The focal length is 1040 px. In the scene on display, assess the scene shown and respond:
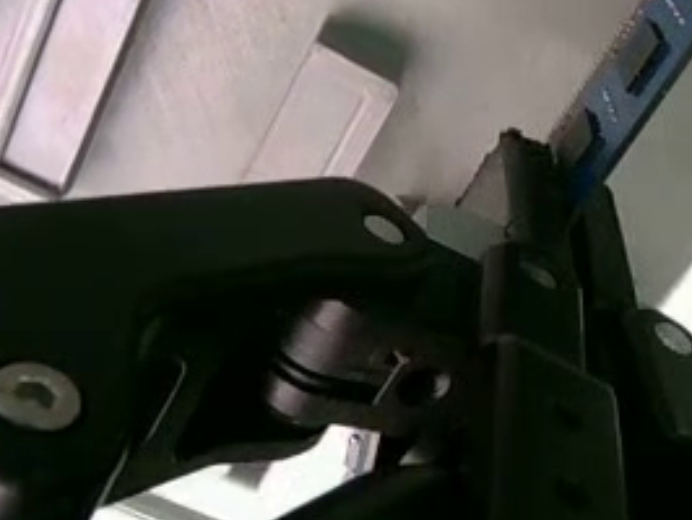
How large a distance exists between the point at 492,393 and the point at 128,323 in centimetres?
3.3

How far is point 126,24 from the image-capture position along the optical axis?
0.19m

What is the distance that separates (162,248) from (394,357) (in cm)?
2.9

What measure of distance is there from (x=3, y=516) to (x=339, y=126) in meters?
0.13

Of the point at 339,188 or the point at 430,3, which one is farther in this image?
the point at 430,3

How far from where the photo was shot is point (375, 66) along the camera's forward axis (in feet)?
0.64

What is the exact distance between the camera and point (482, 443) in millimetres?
89

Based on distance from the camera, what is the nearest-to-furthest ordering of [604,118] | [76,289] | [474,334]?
[76,289] → [474,334] → [604,118]

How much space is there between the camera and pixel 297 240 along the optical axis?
0.355ft

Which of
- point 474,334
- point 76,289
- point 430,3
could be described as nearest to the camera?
point 76,289

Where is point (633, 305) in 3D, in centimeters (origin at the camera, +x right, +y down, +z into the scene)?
(3.8, 0.6, 13.4)

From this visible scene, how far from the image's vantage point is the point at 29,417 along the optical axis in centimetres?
7.6

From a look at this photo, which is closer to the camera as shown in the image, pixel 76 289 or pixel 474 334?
pixel 76 289

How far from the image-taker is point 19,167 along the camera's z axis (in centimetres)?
20.5

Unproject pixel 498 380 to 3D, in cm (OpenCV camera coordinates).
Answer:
(1.4, 1.1, 9.5)

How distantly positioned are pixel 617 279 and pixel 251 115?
0.09 meters

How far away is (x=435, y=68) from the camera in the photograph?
19.6cm

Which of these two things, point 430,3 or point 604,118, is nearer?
point 604,118

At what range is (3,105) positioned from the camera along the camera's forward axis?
0.640 ft

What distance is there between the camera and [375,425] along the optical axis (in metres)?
0.11

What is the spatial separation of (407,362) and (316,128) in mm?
90

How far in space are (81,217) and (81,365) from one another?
21 mm

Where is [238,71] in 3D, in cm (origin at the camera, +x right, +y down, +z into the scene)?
(-2.0, -3.6, 20.0)
